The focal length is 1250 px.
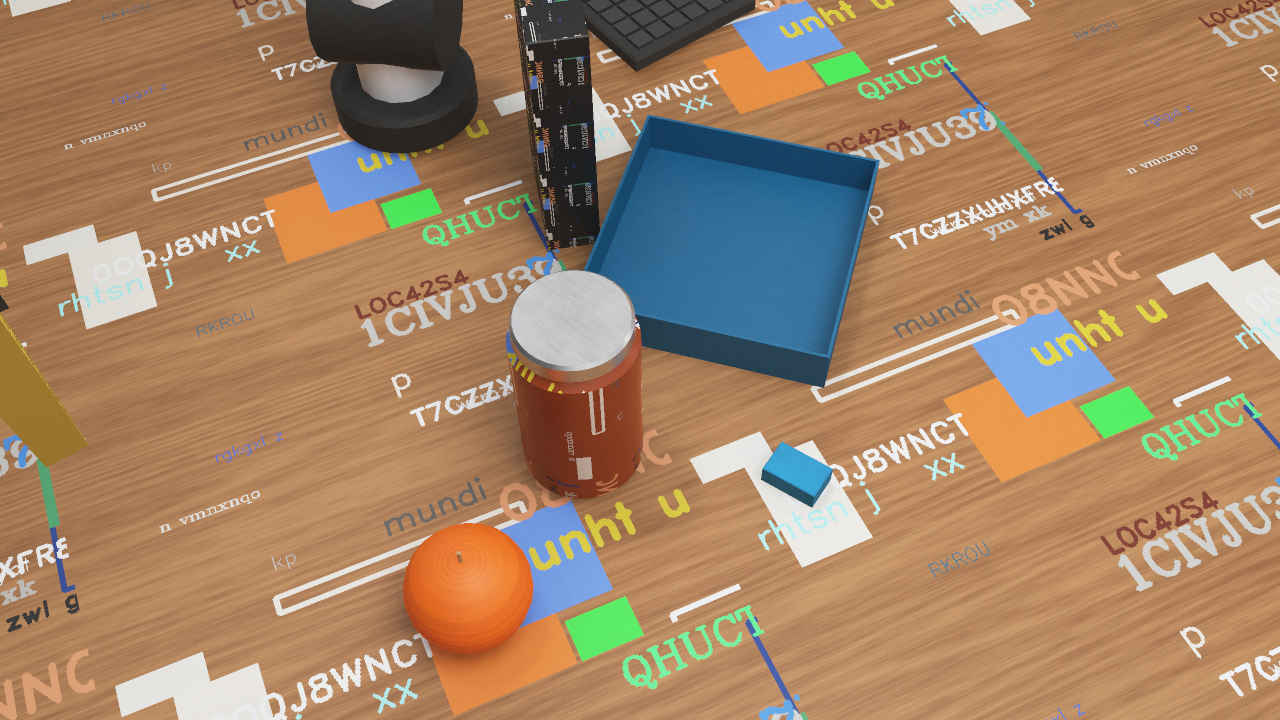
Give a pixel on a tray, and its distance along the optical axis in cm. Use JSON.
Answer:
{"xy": [736, 246], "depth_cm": 93.1}

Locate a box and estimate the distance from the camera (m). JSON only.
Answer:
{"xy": [560, 117], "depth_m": 0.828}

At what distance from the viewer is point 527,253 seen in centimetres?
93.3

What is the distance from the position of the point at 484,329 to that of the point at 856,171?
0.306 metres

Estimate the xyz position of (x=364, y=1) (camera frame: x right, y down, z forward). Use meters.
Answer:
(-0.198, -0.258, 0.899)

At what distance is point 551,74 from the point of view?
2.615ft

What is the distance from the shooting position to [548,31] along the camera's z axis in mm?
780

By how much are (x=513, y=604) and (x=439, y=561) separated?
0.160 ft

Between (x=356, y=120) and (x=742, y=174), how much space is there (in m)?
0.303

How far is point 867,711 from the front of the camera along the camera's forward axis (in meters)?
0.728

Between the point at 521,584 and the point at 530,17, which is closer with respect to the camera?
the point at 521,584

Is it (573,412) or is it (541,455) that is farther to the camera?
(541,455)

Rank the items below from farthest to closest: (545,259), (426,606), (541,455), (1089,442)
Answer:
(545,259) → (1089,442) → (541,455) → (426,606)

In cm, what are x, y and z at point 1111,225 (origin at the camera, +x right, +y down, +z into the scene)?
(35.5, -10.1, 94.3)

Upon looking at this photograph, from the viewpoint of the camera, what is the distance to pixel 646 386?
33.95 inches

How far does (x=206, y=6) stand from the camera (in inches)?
43.42

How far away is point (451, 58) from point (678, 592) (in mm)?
453

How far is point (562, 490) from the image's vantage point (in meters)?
0.800

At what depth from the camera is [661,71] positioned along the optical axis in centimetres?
104.7
